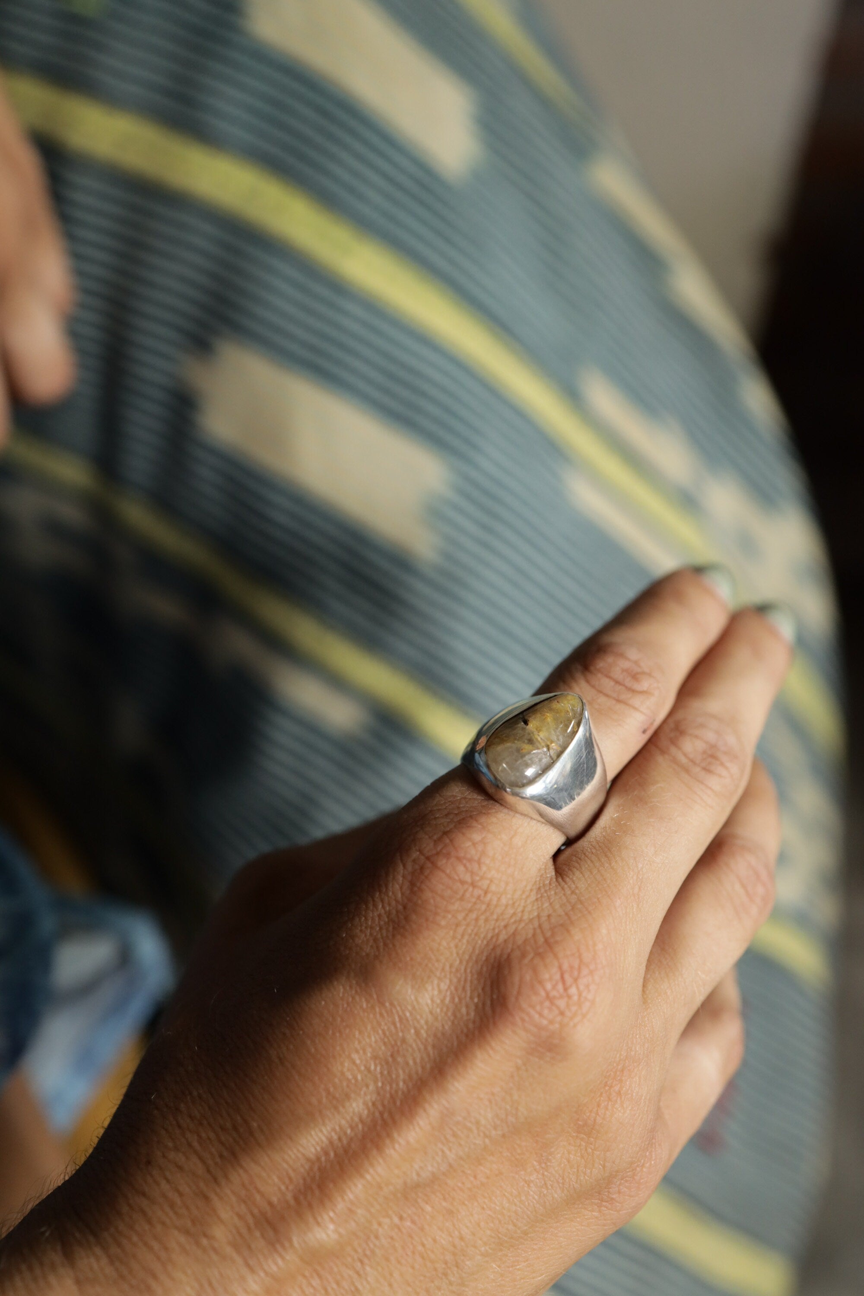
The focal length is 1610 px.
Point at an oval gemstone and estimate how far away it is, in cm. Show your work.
Location: (532, 740)
Opposite edges: (493, 774), (579, 700)
Apparent span = √((579 - 493)² + (774 - 700)²) = 113 px
True span ≈ 1.7 cm
Distance = focal length × true span / apparent span = 1610 × 1.7 / 113 = 24.2 cm
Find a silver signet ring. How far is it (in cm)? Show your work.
Location: (541, 761)
Opposite edges: (492, 717), (596, 811)
Apparent span = √((596 - 492)² + (811 - 717)²) = 140 px
True span ≈ 2.2 cm
Distance = focal length × true span / apparent span = 1610 × 2.2 / 140 = 25.3 cm
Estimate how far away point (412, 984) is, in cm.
23.7
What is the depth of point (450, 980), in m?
0.239
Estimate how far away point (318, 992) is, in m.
0.236
